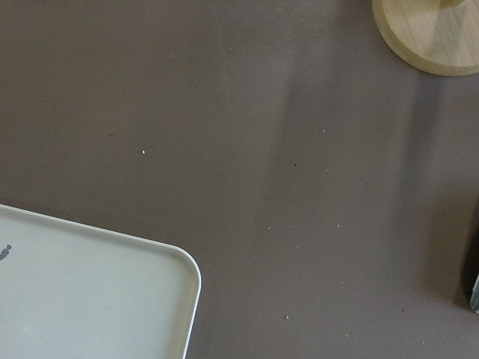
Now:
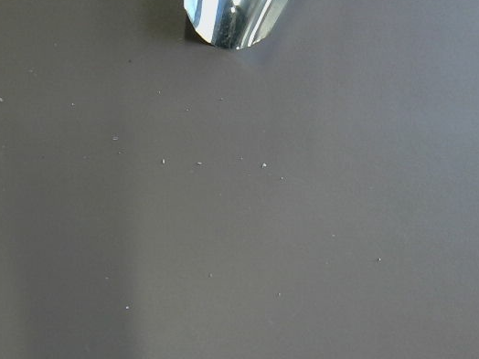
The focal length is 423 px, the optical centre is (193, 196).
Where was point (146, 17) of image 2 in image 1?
[424, 277]
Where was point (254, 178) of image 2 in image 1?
out of view
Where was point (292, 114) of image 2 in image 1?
out of view
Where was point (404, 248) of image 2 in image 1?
out of view
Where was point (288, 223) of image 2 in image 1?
out of view
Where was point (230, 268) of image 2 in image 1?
out of view
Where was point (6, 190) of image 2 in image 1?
out of view
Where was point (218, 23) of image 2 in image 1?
out of view
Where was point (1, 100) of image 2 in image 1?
[287, 316]
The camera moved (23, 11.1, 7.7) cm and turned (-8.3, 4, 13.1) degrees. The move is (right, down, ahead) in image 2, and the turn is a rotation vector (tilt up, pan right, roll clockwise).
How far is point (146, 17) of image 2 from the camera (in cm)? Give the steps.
Match in image 1: (424, 277)
Lens distortion: small
Corrected for the turn = (424, 277) rotated by (8.3, -4, -13.1) degrees = (390, 165)
Disparity in x = 390 - 146 = 244 px
Pixels from centre = 390 - 193 = 197 px
Depth = (focal length × move right - pixels from centre × move ahead) / disparity = (423 × 23 - 197 × 7.7) / 244 = (9729 - 1516.9) / 244 = 8212.1 / 244 = 33.7 cm
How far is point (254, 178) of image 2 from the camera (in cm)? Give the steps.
Match in image 1: out of view, so can't triangulate
Estimated depth ≈ 34.1 cm
